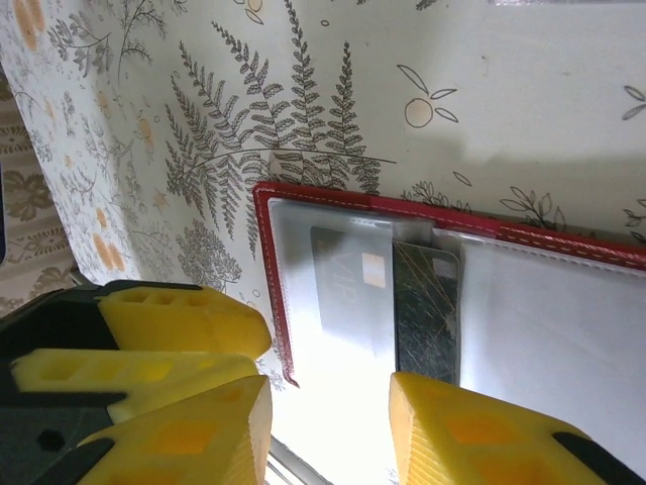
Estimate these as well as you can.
**Question:** Which one is more in the foreground, the spot at <520, 412> or the spot at <163, 361>? Tell me briefly.
**Answer:** The spot at <520, 412>, it seems.

**Question:** Find the real distance, not the image one, between the spot at <520, 412> and the spot at <321, 419>. Measure in cm. Tell me briefly.
**Answer:** Approximately 15.5 cm.

**Question:** Say the depth of the spot at <15, 142>. Measure in cm. Tell me briefly.
**Answer:** Estimated at 49.4 cm.

**Question:** Estimate how far from the lens the spot at <179, 382> is. Measure in cm. Tell me briefly.
**Answer:** 10.3 cm.

**Question:** Depth of the spot at <193, 381> from the viewer? Measure in cm. Tell me briefly.
**Answer:** Somewhere near 10.4 cm.

